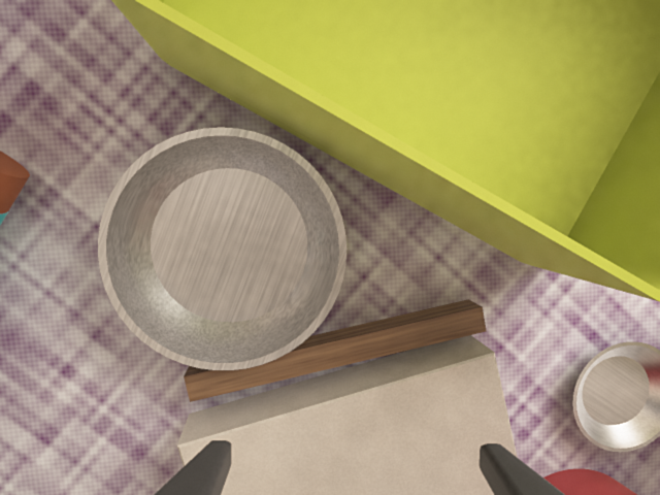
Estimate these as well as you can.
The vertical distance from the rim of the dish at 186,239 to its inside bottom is 2 cm.
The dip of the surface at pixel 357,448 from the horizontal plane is 0°.
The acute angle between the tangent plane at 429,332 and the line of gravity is 90°.
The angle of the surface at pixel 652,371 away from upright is 48°.
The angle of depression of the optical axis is 81°.
